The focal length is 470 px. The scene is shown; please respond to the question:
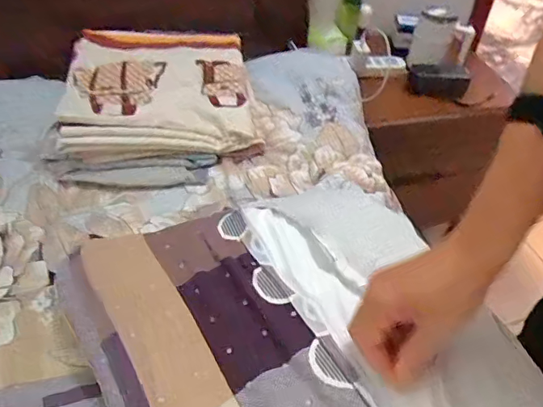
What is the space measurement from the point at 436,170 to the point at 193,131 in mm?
676

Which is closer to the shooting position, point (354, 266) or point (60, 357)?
point (354, 266)

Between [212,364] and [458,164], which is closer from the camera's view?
[212,364]

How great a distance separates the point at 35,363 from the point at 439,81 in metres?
0.992

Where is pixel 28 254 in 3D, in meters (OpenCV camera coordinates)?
(-0.325, 0.069, 0.636)

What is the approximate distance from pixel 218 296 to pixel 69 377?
20.1 centimetres

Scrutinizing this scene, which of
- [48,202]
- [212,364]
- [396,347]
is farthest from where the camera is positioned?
[48,202]

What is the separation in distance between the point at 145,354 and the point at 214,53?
61.3 centimetres

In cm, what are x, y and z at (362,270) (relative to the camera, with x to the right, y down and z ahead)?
(9.1, 6.7, 47.7)

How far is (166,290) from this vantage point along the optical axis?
1.572 feet

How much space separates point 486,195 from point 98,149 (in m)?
0.558

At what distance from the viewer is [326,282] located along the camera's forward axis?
1.529 ft

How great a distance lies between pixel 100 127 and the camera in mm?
711

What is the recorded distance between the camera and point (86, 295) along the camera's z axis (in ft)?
1.662

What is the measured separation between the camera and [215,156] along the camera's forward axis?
2.488 feet

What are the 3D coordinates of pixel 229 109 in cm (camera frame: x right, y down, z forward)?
(-6.9, -15.7, 79.0)

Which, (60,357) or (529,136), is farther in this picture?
(60,357)

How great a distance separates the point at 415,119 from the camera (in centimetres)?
106.7

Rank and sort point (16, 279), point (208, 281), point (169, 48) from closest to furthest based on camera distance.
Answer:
point (208, 281)
point (16, 279)
point (169, 48)

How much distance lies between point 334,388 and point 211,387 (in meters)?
0.108

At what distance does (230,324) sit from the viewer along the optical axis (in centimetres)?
44.8

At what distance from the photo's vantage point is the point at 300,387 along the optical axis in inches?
15.69

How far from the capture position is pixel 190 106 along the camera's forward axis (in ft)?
2.565
